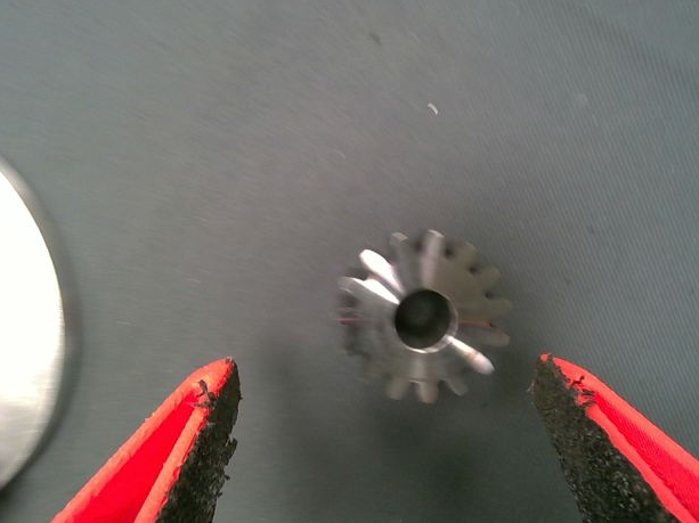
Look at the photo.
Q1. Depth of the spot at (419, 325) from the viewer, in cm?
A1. Roughly 11.8 centimeters.

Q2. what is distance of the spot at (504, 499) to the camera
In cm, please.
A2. Roughly 13.7 centimeters.

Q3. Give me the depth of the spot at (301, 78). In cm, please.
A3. Roughly 12.8 centimeters.

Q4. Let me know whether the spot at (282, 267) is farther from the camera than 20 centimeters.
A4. No.

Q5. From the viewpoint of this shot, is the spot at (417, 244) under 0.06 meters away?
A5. No.

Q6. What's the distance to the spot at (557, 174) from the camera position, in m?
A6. Roughly 0.129 meters.

